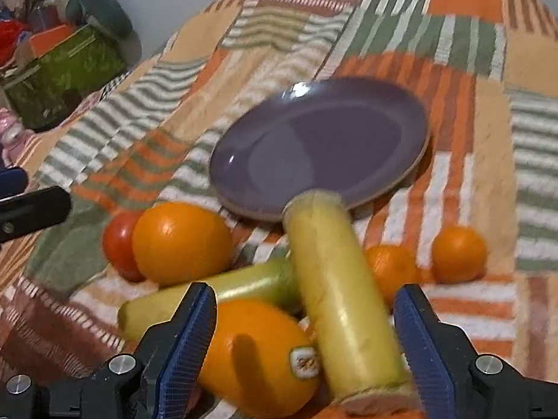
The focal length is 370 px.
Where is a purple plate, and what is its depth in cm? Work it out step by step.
Location: (351, 138)
Endpoints: (209, 165), (428, 127)
Size in the image = √((428 - 209)² + (165 - 127)²) = 222 px
Physical size ≈ 19.0 cm
Distance from the camera = focal length · physical size / size in the image = 370 · 19.0 / 222 = 31.7 cm
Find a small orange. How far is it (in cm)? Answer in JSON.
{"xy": [458, 252], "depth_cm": 19.2}
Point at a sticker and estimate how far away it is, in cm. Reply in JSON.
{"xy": [305, 363], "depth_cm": 14.3}
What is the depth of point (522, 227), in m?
0.210
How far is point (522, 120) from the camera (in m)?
0.281
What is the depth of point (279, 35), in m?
0.497
